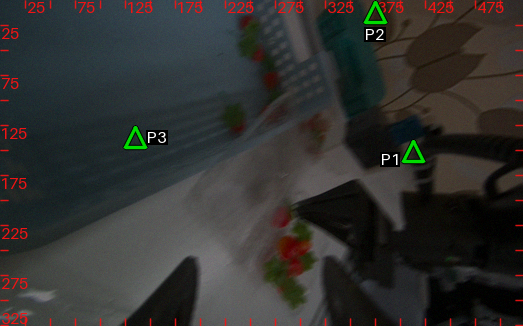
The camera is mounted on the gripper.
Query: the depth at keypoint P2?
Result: 520 millimeters
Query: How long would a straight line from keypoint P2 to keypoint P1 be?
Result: 602 millimeters
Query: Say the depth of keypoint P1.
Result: 122 millimeters
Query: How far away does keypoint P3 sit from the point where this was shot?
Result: 159 millimeters
